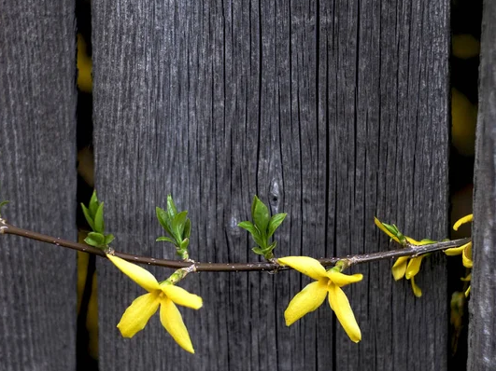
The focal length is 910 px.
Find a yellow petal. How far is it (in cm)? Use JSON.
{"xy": [344, 312], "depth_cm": 28.3}
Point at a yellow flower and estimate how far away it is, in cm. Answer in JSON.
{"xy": [153, 303], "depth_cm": 28.1}
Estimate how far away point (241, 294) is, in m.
0.331
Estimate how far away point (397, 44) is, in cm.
31.0
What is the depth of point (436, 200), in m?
0.321
